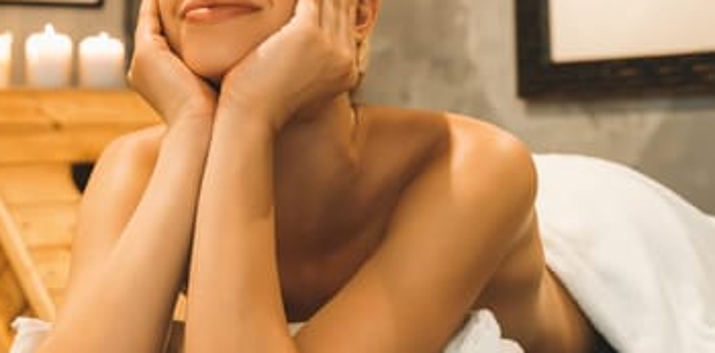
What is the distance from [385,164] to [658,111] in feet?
5.46

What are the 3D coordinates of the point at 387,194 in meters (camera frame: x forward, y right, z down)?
(1.47, 0.03, 0.02)

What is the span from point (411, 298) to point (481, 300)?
30cm

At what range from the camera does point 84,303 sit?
1.29 m

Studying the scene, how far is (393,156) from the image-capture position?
57.8 inches

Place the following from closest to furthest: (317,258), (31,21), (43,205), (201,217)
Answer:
(201,217), (317,258), (43,205), (31,21)

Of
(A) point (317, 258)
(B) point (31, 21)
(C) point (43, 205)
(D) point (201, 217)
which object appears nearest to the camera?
(D) point (201, 217)

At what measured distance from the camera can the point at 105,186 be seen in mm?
1461

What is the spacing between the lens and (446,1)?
10.9 ft

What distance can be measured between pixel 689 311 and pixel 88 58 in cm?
186

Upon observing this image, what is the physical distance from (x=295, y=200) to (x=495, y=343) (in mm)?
276

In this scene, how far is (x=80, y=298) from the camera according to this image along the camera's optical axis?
1299 millimetres

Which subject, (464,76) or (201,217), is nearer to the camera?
(201,217)

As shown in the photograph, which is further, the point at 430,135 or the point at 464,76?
the point at 464,76

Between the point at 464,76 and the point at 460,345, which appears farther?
the point at 464,76

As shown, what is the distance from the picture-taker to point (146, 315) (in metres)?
1.27

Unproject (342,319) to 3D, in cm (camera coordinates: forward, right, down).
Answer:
(131, -2, 15)

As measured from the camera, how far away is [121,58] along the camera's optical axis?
11.0ft

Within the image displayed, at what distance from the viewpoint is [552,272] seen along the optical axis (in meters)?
1.93

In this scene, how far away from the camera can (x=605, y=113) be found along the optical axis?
3052 mm

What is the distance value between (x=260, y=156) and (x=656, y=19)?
6.18ft

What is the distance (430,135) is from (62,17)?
253 centimetres

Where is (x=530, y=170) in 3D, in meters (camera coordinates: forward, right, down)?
(1.47, 0.20, -0.01)
